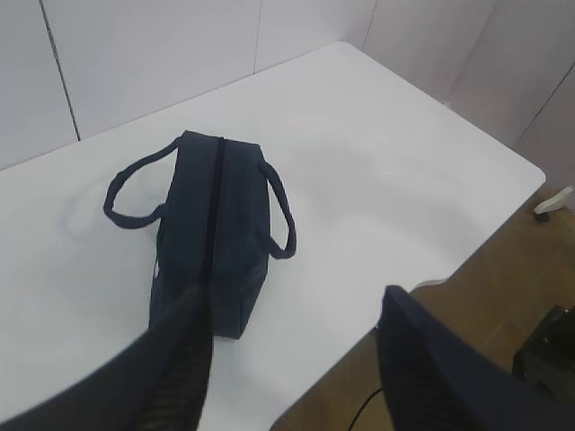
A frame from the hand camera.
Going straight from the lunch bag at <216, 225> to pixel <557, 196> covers 1.70 metres.
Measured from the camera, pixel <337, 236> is 0.72 metres away.
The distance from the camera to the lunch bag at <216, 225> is 0.49 metres.
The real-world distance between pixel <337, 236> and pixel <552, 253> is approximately 1.39 metres.
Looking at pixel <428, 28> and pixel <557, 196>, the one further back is pixel <557, 196>.
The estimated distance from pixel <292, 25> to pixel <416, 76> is 0.66 metres.
